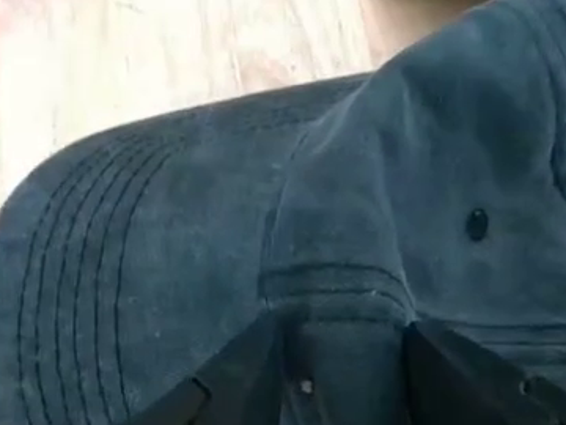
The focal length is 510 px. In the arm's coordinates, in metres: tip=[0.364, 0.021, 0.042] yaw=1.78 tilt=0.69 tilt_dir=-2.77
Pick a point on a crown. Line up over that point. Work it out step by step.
Crown: pixel (337, 314)
Going straight down, the gripper lands at: (342, 331)
Error right in the picture ≈ 0.000 m
Error up in the picture ≈ 0.001 m
Picture right, in the arm's axes = (cos(yaw), sin(yaw)) = (cos(1.78), sin(1.78)) = (-0.208, 0.978)
Picture up, in the arm's axes = (-sin(yaw), cos(yaw)) = (-0.978, -0.208)
Move = error right × picture right + error up × picture up = 0.000 × (-0.208, 0.978) + 0.001 × (-0.978, -0.208) = (-0.001, 0.000) m
Target = tip + move = (0.364, 0.021) + (-0.001, 0.000) = (0.363, 0.021) m
Length of the move = √((-0.001)² + 0.000²) = 0.001 m
Already lined up (within 0.02 m)? 0.001 < 0.02, so yes
